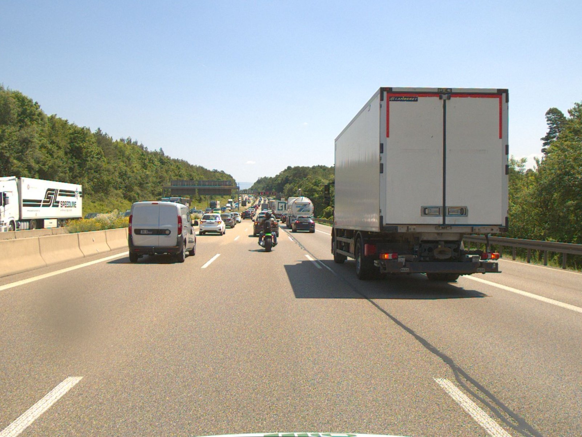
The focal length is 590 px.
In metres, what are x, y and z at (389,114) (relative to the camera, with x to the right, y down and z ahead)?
(1.88, -1.89, 11.29)

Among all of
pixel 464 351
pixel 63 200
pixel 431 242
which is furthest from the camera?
pixel 63 200

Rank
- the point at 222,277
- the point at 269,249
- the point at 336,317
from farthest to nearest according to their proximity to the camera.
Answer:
1. the point at 269,249
2. the point at 222,277
3. the point at 336,317

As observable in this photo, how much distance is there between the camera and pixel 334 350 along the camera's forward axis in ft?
22.5

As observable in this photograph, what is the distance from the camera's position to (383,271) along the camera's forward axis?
13.9 metres

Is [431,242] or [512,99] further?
[431,242]

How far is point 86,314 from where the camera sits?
8.93 metres

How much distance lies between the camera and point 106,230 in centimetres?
2359

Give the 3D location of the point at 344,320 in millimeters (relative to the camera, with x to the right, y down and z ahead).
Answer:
(775, 1417, 8604)

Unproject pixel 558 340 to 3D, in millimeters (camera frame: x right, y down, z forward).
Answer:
(3350, 1458, 7437)

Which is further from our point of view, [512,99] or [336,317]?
[512,99]

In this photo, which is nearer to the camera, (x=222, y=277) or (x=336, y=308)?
(x=336, y=308)

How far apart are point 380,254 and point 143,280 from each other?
5.51m

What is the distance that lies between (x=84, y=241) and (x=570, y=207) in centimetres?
2121

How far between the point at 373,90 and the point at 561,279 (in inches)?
297

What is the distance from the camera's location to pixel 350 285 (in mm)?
13092

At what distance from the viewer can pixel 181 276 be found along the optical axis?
14617 millimetres

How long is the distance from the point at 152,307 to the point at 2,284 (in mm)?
4888

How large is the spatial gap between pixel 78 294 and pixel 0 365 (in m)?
5.43

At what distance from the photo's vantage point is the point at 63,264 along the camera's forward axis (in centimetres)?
1735

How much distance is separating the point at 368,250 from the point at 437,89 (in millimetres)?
3859

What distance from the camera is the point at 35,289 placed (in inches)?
465

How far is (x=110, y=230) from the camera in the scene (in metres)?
24.2
